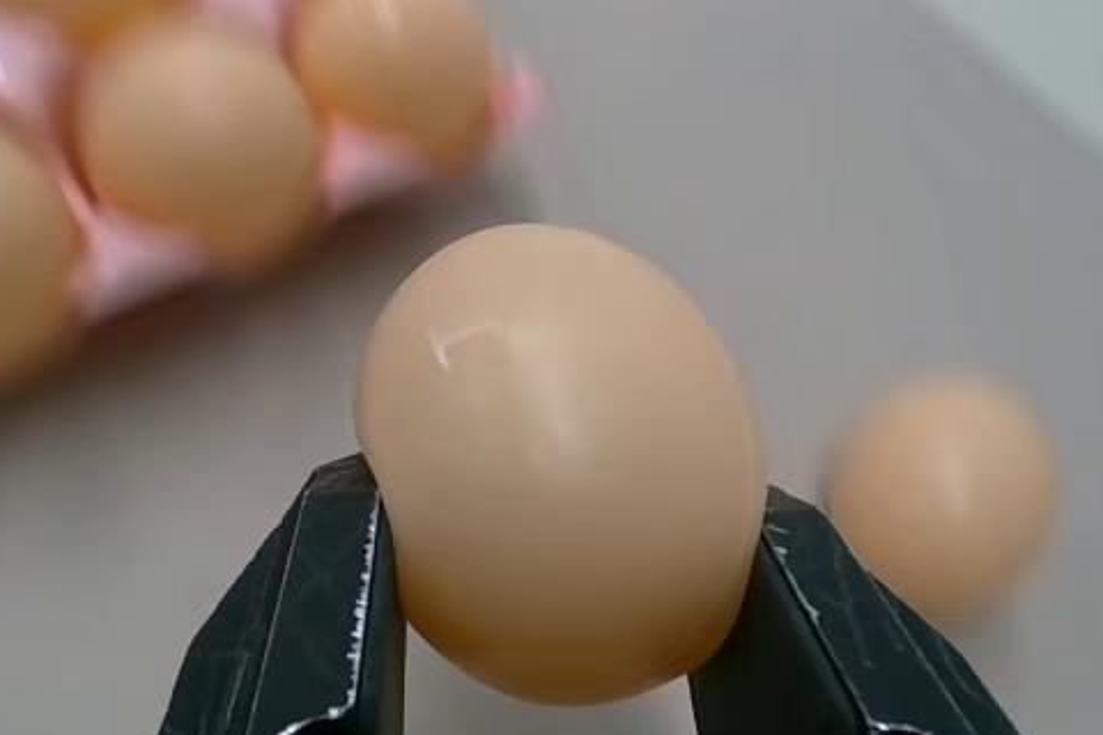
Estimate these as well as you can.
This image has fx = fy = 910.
### To pick up the smooth tan egg at column 559, row 437, how wide is it across? (in centimetres) Leave out the unit.
3.2

### distance from camera to the smooth tan egg at column 559, row 437? (in centimetres) Leave out the unit.
7.1

